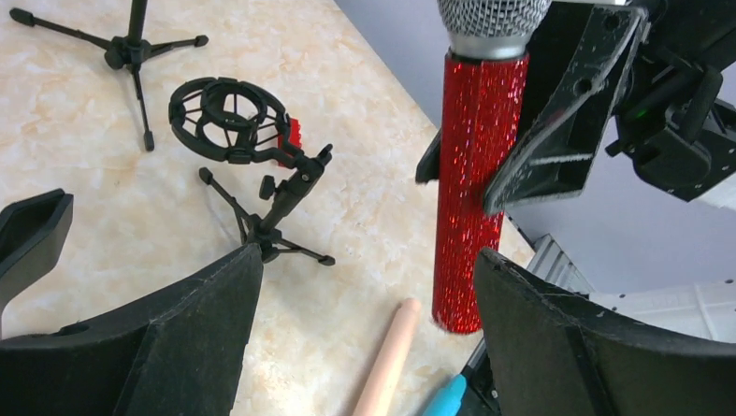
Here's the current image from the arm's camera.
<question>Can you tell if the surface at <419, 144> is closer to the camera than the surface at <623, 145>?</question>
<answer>Nope</answer>
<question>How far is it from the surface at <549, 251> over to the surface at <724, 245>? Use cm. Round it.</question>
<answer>27 cm</answer>
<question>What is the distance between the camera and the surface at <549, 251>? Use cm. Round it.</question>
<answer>82 cm</answer>
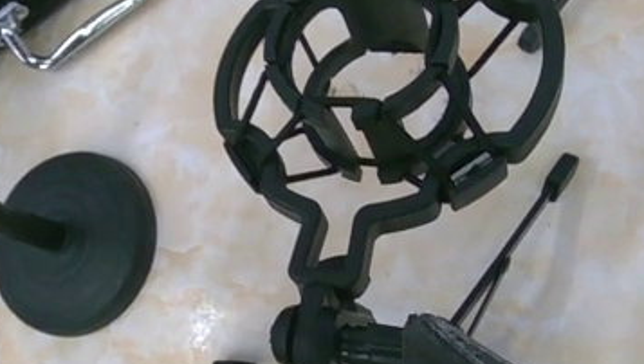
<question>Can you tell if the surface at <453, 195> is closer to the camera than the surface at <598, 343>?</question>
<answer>Yep</answer>
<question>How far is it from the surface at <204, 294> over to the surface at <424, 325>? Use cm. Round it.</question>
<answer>29 cm</answer>
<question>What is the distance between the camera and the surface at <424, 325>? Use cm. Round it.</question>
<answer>14 cm</answer>
